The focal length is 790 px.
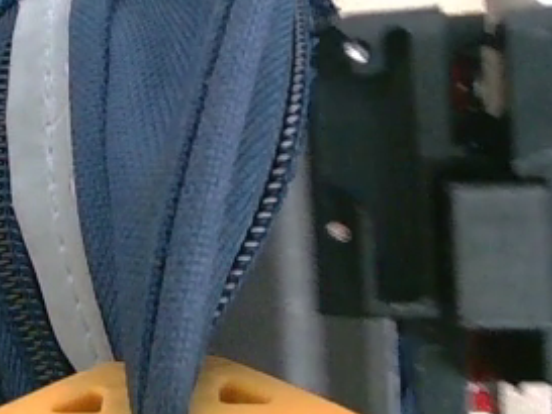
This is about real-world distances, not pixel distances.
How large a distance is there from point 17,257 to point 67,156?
2.2cm

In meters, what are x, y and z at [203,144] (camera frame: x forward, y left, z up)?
(0.083, 0.008, 0.007)

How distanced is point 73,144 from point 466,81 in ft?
0.189

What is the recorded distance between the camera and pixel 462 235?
111 millimetres

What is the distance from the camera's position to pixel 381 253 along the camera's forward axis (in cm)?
12.1

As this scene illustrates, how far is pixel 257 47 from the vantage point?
8.8 centimetres

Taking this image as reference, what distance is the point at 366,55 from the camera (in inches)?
4.59

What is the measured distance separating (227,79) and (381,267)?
0.154 feet

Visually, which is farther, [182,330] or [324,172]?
[324,172]

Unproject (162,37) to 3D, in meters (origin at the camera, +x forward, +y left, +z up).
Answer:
(0.104, 0.015, 0.023)

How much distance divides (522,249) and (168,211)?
0.169ft

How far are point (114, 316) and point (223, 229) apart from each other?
0.029 metres

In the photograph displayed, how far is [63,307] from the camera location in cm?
11.2

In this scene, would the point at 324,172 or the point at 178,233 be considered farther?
the point at 324,172

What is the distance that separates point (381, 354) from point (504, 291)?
0.82 inches

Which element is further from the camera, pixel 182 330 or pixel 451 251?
pixel 451 251

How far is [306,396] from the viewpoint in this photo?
0.084 metres

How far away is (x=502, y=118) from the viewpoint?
0.365 ft

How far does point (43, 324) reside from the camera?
0.119m

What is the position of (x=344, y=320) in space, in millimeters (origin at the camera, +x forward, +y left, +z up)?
(122, -10, -16)

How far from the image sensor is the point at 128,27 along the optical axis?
0.110 meters
